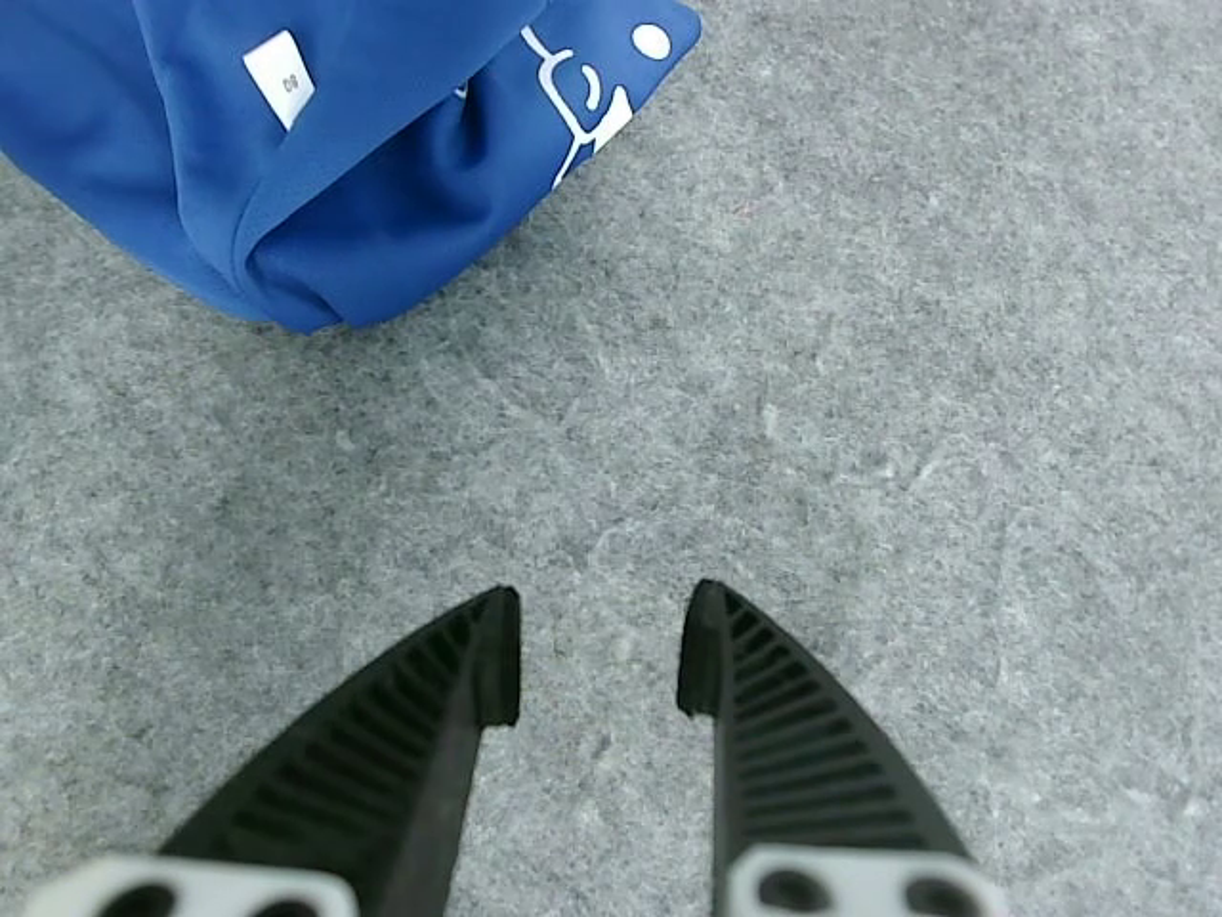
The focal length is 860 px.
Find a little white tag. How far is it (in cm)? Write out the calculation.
Pixel: (279, 73)
Edges: (263, 42), (301, 108)
Span in pixels = √((301 − 263)² + (108 − 42)²) = 76 px
True span ≈ 1.6 cm
Distance = focal length × true span / span in pixels = 860 × 1.6 / 76 = 18.1 cm
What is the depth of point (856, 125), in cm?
27.0
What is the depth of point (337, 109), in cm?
19.4
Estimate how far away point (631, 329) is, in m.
0.25
